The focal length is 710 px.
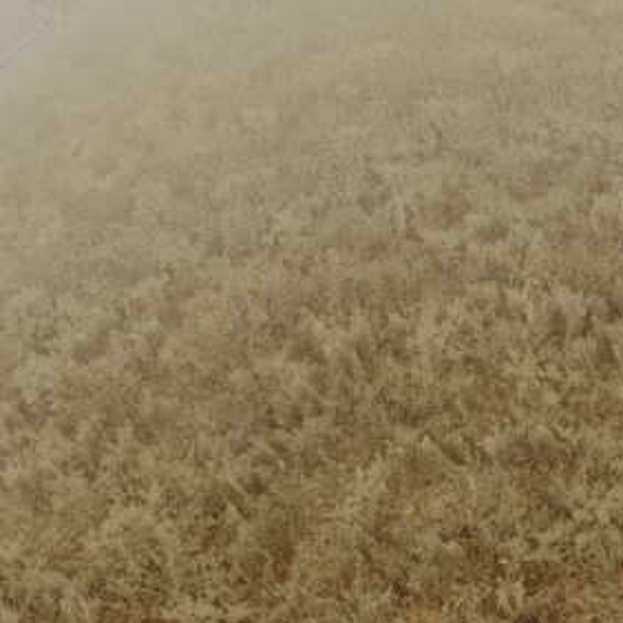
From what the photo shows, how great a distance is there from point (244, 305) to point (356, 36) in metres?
6.45

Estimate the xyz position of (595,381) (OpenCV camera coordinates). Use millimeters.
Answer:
(1862, 392, 5191)

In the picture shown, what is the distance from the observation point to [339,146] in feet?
24.0

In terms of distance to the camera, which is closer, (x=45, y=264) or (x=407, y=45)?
(x=45, y=264)

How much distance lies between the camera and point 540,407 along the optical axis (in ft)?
16.3

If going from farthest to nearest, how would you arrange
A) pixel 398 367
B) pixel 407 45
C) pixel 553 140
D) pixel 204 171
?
pixel 407 45, pixel 204 171, pixel 553 140, pixel 398 367

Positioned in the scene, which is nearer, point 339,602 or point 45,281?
point 339,602

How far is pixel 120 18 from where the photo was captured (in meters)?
16.5

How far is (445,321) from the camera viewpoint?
5.76 meters

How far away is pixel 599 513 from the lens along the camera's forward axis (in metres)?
3.80

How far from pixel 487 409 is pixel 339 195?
288cm

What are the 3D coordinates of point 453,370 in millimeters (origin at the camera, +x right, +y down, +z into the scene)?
(983, 353, 5387)

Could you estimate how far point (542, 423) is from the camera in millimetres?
4673

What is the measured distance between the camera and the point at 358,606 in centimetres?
435

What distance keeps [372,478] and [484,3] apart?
828 centimetres

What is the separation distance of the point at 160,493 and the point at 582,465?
2.53 m

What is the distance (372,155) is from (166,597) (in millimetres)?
4628

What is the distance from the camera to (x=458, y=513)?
4.50 meters

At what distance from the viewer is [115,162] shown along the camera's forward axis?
9704 millimetres

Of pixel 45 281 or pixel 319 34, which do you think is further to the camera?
pixel 319 34

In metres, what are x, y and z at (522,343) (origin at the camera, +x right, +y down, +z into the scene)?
(1.44, 0.16, 5.28)

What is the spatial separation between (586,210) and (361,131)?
250cm

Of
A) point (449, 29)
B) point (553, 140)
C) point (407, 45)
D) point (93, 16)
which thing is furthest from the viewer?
point (93, 16)
